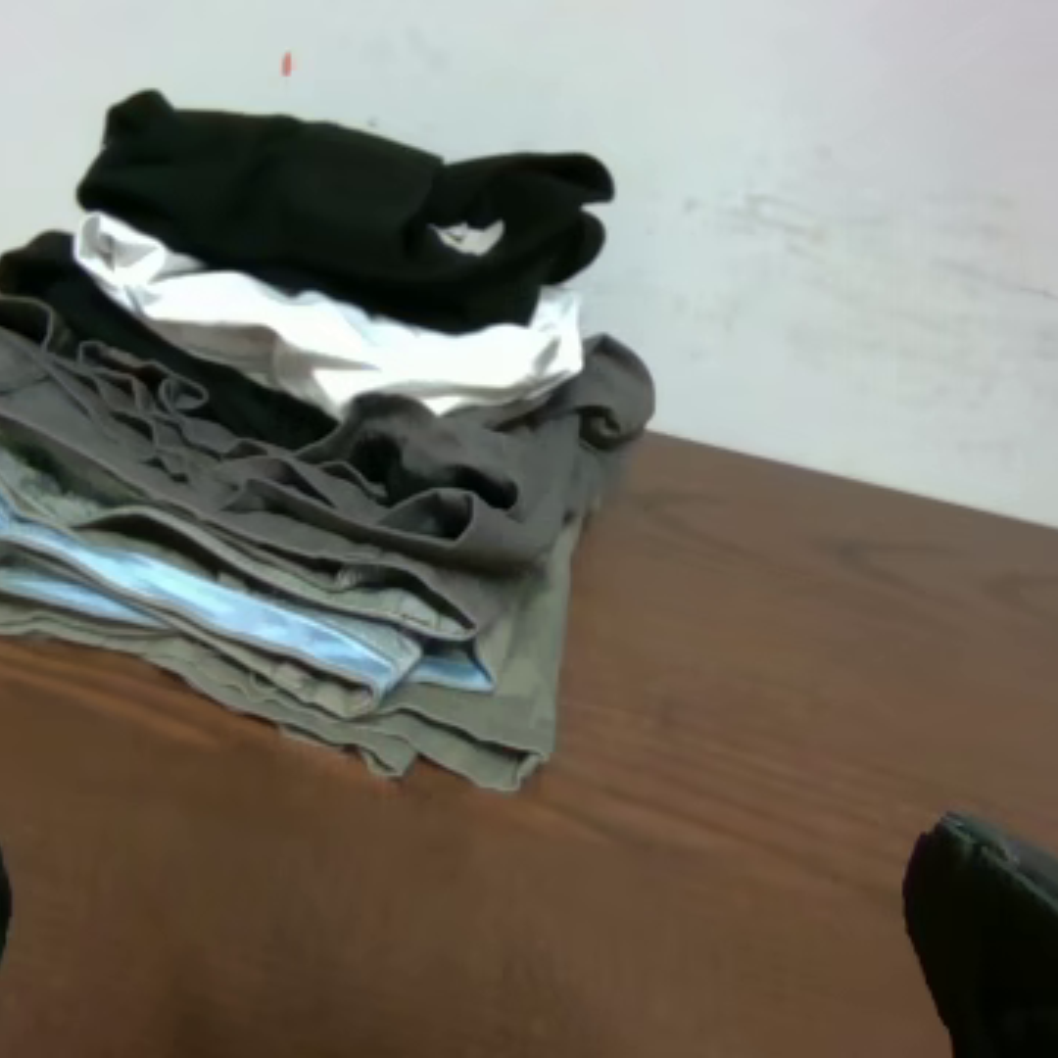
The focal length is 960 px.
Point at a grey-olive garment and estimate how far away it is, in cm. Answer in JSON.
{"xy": [477, 733], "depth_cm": 32.5}
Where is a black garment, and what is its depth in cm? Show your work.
Location: (295, 201)
Edges: (84, 179), (596, 254)
Span in pixels = √((596 − 84)² + (254 − 179)²) = 517 px
Physical span ≈ 22.9 cm
Distance = focal length × physical span / span in pixels = 960 × 22.9 / 517 = 42.5 cm
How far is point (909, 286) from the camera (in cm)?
55.7
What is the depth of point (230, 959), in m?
0.260
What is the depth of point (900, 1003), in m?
0.288
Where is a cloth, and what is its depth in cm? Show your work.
Location: (321, 351)
Edges: (110, 298), (574, 373)
Span in pixels = √((574 − 110)² + (373 − 298)²) = 470 px
Physical span ≈ 19.5 cm
Distance = focal length × physical span / span in pixels = 960 × 19.5 / 470 = 39.8 cm
